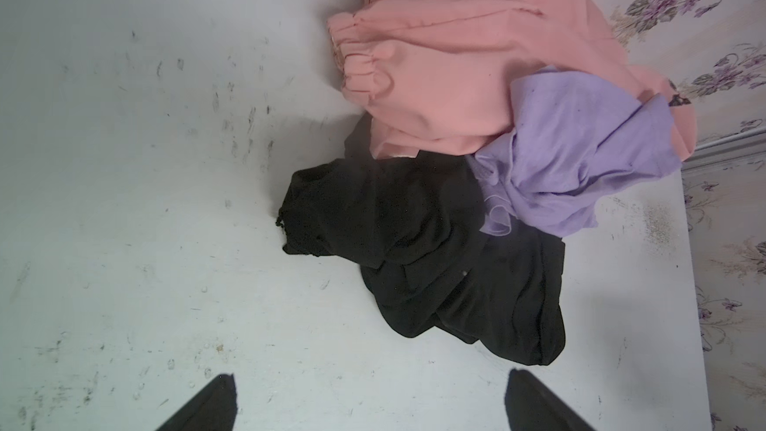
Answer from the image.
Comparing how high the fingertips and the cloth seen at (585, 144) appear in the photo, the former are lower.
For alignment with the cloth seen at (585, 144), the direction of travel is right.
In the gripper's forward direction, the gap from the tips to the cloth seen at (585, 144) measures 22 cm.
